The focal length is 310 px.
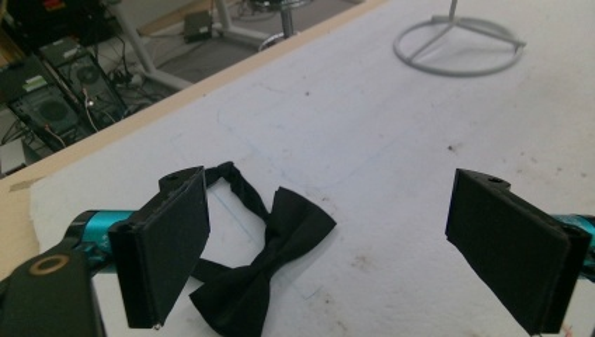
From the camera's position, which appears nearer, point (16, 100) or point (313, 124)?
point (313, 124)

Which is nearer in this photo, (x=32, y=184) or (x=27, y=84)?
(x=32, y=184)

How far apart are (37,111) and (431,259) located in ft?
4.614

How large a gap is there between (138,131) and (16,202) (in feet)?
0.429

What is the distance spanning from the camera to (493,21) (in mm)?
385

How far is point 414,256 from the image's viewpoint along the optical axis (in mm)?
194

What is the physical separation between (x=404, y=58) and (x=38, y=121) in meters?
1.337

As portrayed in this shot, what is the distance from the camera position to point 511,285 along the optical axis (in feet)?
0.234

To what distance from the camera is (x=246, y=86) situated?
0.357 meters

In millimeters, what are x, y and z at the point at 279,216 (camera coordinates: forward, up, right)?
(203, -32, -12)

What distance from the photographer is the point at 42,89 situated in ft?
3.550

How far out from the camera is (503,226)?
0.074 metres

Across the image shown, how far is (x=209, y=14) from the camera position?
2145 millimetres

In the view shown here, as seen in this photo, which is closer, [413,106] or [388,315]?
[388,315]

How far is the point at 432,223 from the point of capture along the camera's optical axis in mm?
207

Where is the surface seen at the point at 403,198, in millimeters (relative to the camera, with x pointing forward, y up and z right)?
(224, -22, 78)

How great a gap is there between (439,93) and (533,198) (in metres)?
0.135
